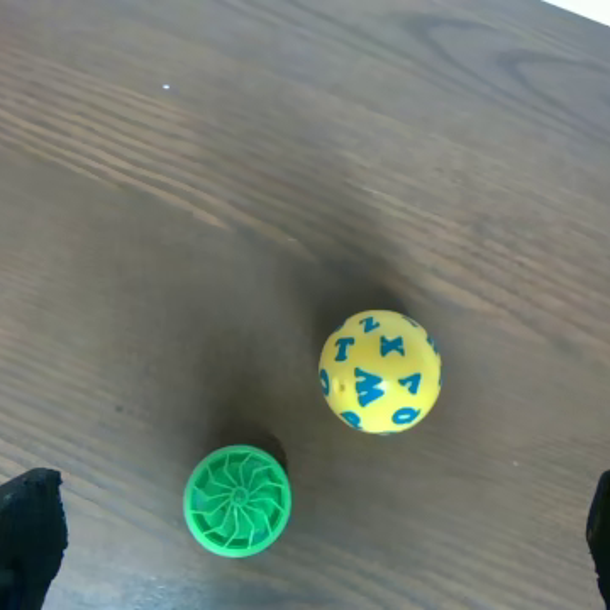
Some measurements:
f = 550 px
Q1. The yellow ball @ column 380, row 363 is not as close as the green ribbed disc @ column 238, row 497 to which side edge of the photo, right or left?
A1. Left.

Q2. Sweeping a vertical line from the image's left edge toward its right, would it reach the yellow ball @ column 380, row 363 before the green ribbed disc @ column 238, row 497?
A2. No.

